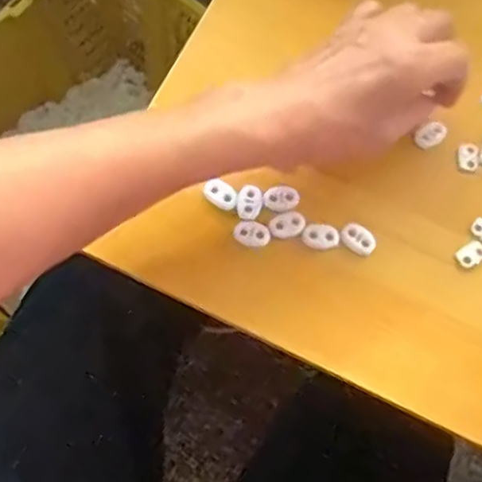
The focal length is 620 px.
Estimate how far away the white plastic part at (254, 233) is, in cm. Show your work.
Endpoints: (232, 234), (270, 234)
Actual size ≈ 2.4 cm
Size in the image = 270 - 232 = 38 px
Distance from the camera = focal length * actual size / size in the image = 620 * 2.4 / 38 = 39.2 cm
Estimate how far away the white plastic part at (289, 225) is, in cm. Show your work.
Endpoints: (267, 223), (306, 223)
Actual size ≈ 2.4 cm
Size in the image = 306 - 267 = 39 px
Distance from the camera = focal length * actual size / size in the image = 620 * 2.4 / 39 = 38.2 cm
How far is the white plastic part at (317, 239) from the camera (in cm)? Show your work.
Endpoints: (300, 237), (340, 237)
Actual size ≈ 2.5 cm
Size in the image = 340 - 300 = 40 px
Distance from the camera = focal length * actual size / size in the image = 620 * 2.5 / 40 = 38.8 cm
